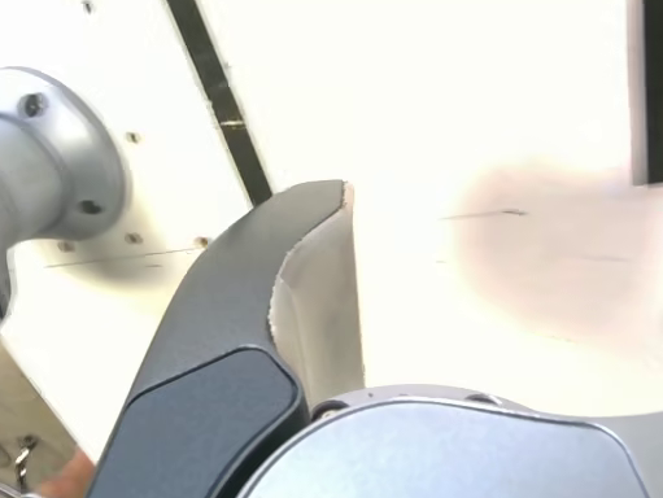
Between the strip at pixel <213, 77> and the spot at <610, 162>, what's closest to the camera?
The spot at <610, 162>.
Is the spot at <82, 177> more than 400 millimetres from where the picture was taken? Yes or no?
No.
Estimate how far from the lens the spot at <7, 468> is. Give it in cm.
About 227.0 centimetres.
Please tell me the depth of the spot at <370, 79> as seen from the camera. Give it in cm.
About 22.3 centimetres.
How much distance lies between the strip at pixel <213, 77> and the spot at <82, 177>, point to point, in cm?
About 9.8 centimetres.
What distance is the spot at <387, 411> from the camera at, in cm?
About 6.1 centimetres.
